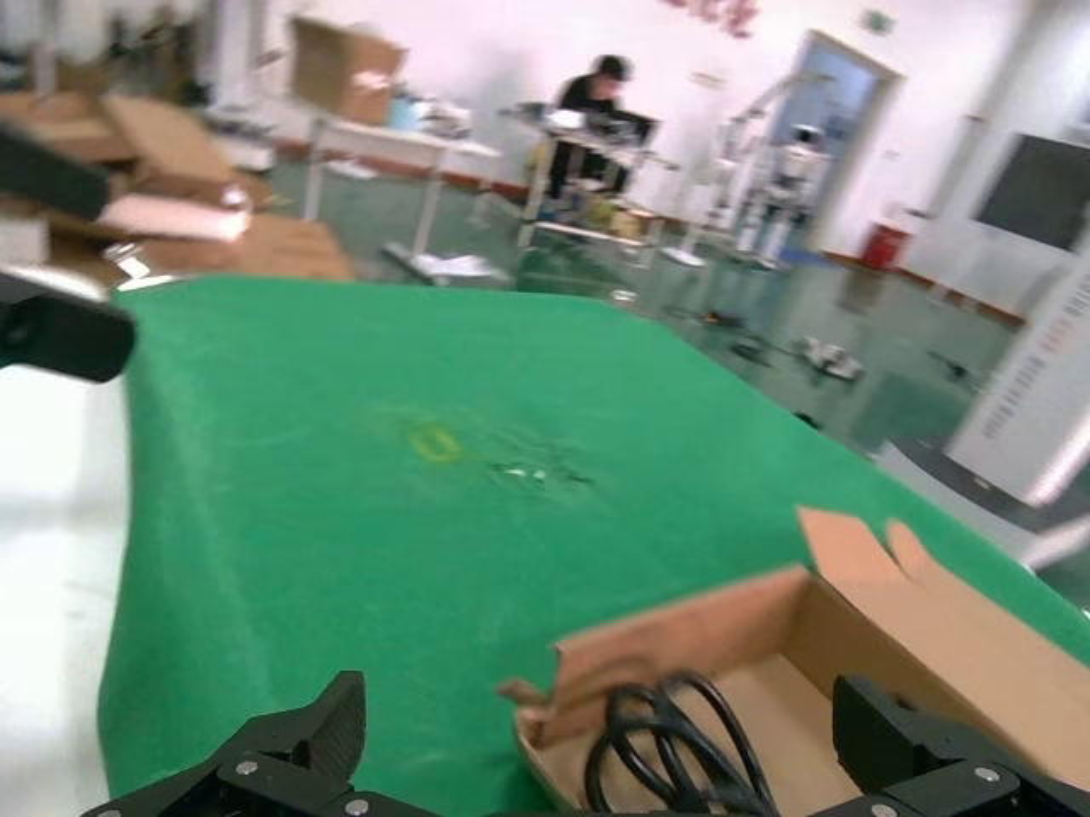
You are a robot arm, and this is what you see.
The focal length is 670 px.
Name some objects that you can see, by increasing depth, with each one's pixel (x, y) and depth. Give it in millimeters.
black cable: [631, 708]; 292 mm
white table: [65, 470]; 354 mm
open cardboard box: [777, 644]; 372 mm
open cardboard box: [349, 74]; 2965 mm
humanoid robot: [791, 176]; 5498 mm
humanoid robot: [734, 147]; 5698 mm
black wall screen: [1043, 193]; 6033 mm
red bin: [884, 245]; 6830 mm

